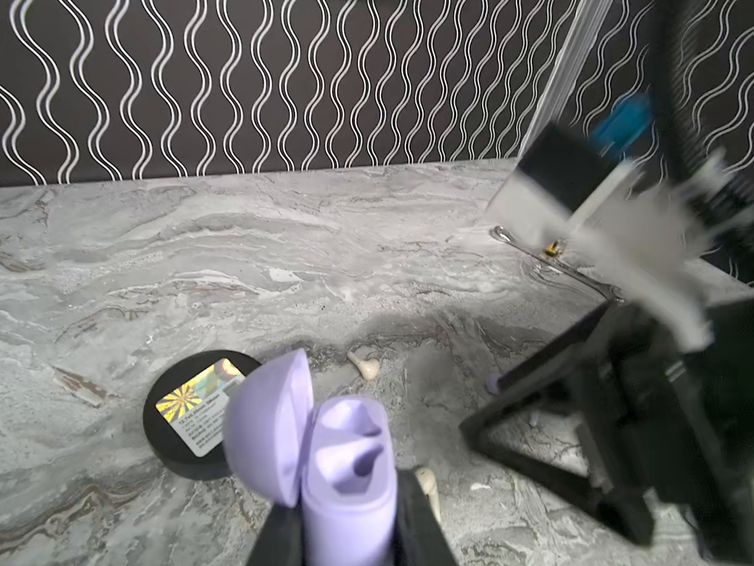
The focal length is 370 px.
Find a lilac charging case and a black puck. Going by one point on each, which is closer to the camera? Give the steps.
Lilac charging case: at (302, 451), depth ≈ 7.9 cm
Black puck: at (190, 391), depth ≈ 25.1 cm
Compare the depths: 7.9 < 25.1
Closer: lilac charging case
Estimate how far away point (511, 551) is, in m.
0.23
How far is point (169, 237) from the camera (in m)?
0.40
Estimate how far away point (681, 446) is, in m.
0.12
